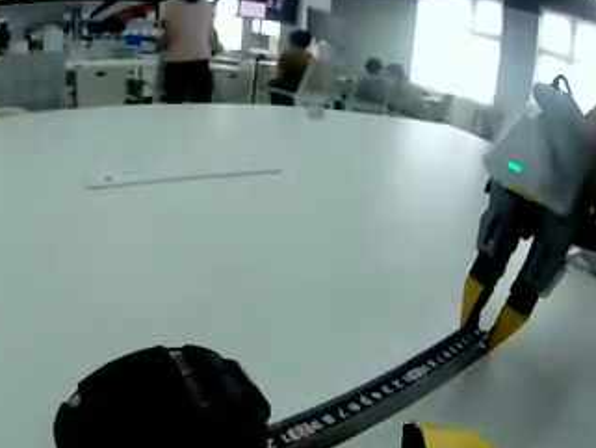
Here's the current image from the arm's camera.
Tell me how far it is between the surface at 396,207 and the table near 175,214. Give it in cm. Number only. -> 32.2
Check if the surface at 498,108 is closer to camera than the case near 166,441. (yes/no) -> no
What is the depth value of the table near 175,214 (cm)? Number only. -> 42.4
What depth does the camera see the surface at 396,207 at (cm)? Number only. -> 57.6
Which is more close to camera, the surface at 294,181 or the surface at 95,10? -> surface at 294,181
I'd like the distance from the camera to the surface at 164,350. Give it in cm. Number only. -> 13.2
